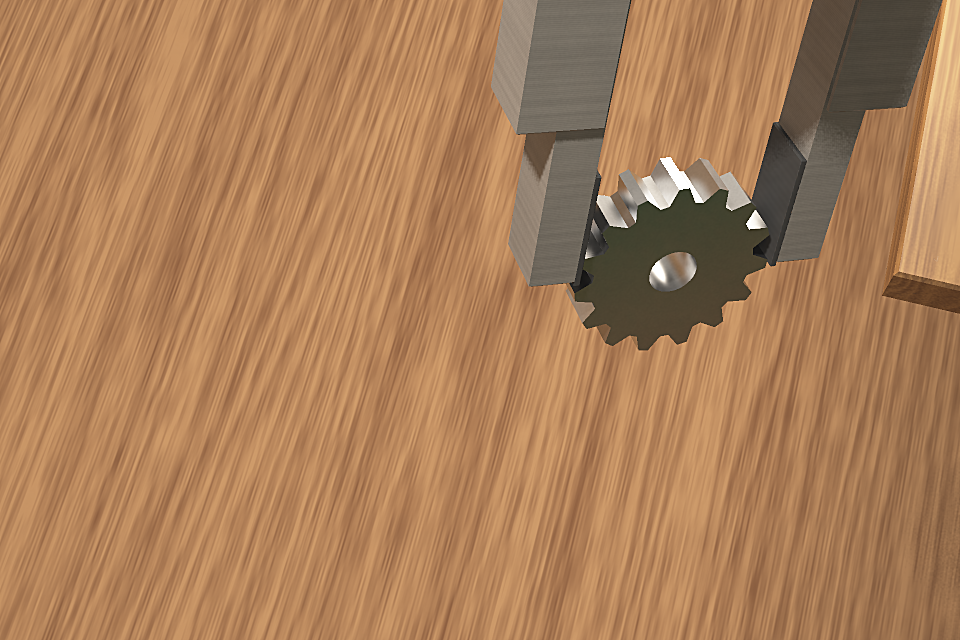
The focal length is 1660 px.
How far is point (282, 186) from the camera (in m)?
1.846
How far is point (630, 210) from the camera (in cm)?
43.6
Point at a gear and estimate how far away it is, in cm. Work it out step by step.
Location: (668, 254)
Endpoints: (571, 299), (754, 205)
Span in pixels = √((754 - 571)² + (299 - 205)²) = 206 px
Physical span ≈ 5.5 cm
Depth = focal length · physical span / span in pixels = 1660 · 5.5 / 206 = 44.3 cm
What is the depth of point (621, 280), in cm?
44.6
